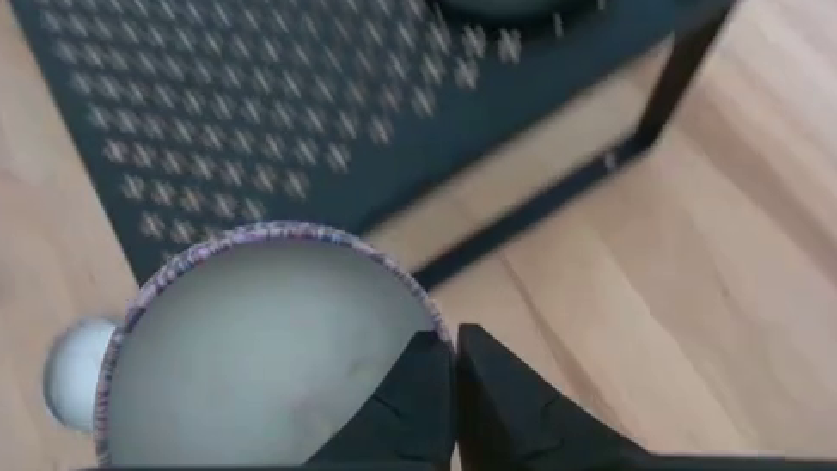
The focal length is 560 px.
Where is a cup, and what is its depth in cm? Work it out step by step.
Position in the image: (250, 353)
Opposite edges: (99, 458), (386, 256)
Size in the image = √((386 − 99)² + (458 − 256)²) = 351 px
Physical size ≈ 6.6 cm
Depth = focal length × physical size ÷ size in the image = 560 × 6.6 ÷ 351 = 10.5 cm
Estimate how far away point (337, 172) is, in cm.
16.7
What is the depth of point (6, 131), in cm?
37.0
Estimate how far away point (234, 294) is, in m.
0.111
